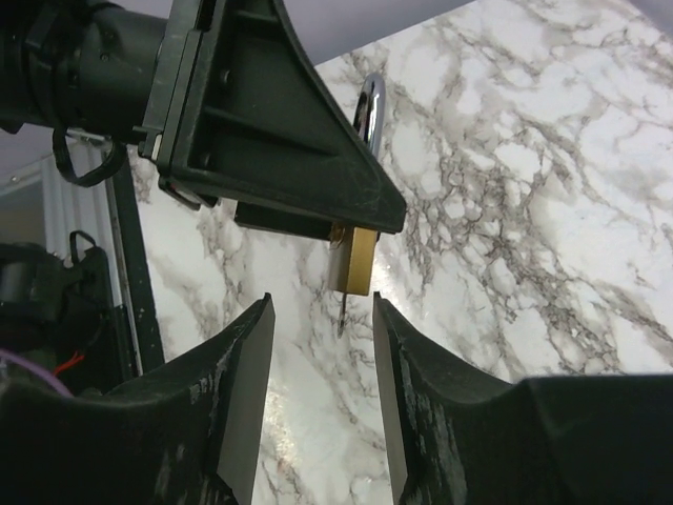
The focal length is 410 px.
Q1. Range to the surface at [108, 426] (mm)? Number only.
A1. 46

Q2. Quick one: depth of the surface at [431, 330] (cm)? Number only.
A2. 41.4

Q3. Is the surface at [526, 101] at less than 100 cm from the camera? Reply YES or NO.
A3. YES

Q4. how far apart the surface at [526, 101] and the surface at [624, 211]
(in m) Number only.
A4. 0.176

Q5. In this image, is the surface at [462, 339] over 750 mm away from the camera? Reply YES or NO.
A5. NO

